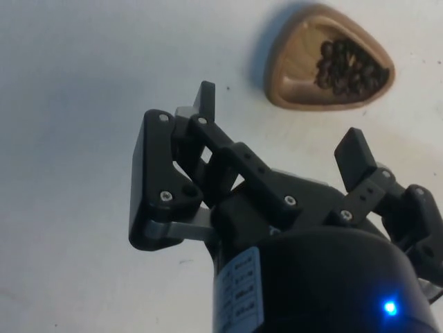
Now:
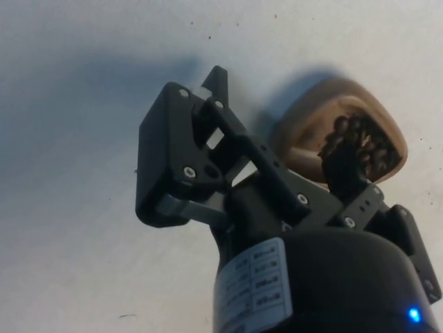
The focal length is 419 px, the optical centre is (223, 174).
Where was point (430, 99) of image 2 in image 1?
[407, 12]
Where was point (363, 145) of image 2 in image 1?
[350, 65]
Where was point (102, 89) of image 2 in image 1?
[120, 52]
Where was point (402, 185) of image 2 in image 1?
[407, 103]
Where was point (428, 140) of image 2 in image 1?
[418, 53]
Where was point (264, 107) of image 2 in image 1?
[255, 46]
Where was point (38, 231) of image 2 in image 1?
[98, 185]
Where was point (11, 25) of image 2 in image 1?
[45, 11]
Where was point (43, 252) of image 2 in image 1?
[106, 204]
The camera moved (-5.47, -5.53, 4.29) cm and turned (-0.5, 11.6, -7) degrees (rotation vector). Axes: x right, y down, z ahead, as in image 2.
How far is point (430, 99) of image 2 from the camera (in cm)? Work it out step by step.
Same point in image 1: (407, 12)
Lens distortion: small
Corrected for the turn = (407, 12) rotated by (0.5, -11.6, 7) degrees = (330, 36)
Shift in x = 330 - 430 = -100 px
Pixels from centre = 330 - 223 = 107 px
Depth = (focal length * move right - pixels from centre * move ahead) / shift = (419 * (-5.47) - 107 * 4.29) / (-100) = (-2291.93 - 459.03) / (-100) = -2750.96 / (-100) = 27.5 cm
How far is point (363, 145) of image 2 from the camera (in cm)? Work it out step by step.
Same point in image 1: (350, 65)
Lens distortion: small
Corrected for the turn = (350, 65) rotated by (0.5, -11.6, 7) degrees = (274, 76)
Shift in x = 274 - 363 = -89 px
Pixels from centre = 274 - 223 = 51 px
Depth = (focal length * move right - pixels from centre * move ahead) / shift = (419 * (-5.47) - 51 * 4.29) / (-89) = (-2291.93 - 218.79) / (-89) = -2510.72 / (-89) = 28.2 cm
